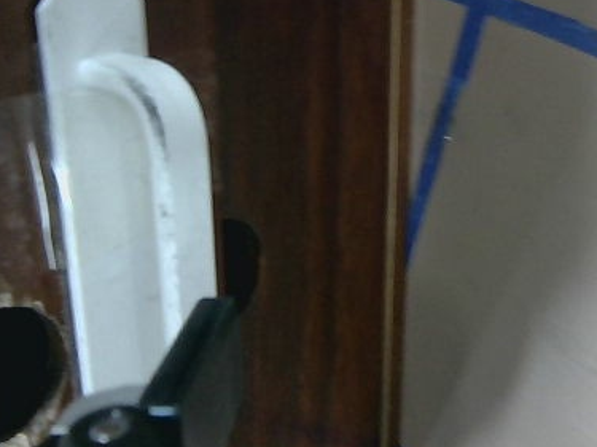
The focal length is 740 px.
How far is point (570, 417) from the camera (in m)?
0.322
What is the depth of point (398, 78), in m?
0.319
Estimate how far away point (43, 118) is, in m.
0.186
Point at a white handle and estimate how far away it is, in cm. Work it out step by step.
Pixel: (129, 148)
Opposite edges: (58, 185), (207, 167)
Apparent span = √((207 − 58)² + (185 − 167)²) = 150 px
Physical span ≈ 4.0 cm
Distance = focal length × physical span / apparent span = 740 × 4.0 / 150 = 19.7 cm
